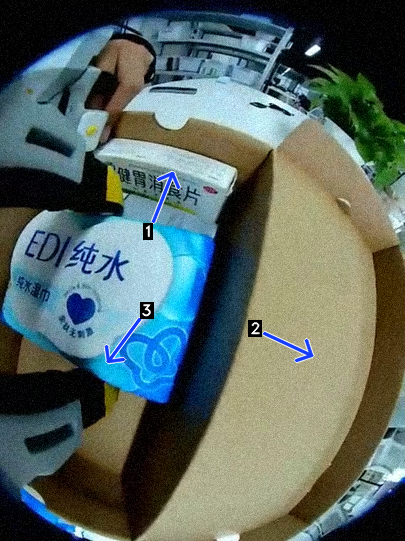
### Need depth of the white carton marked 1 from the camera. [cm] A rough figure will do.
The white carton marked 1 sits about 10 centimetres away.

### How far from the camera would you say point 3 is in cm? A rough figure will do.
Maybe 7 centimetres.

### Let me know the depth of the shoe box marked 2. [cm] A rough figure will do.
Looks like 6 centimetres.

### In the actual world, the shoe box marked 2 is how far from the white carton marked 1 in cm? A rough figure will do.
Somewhere around 13 centimetres.

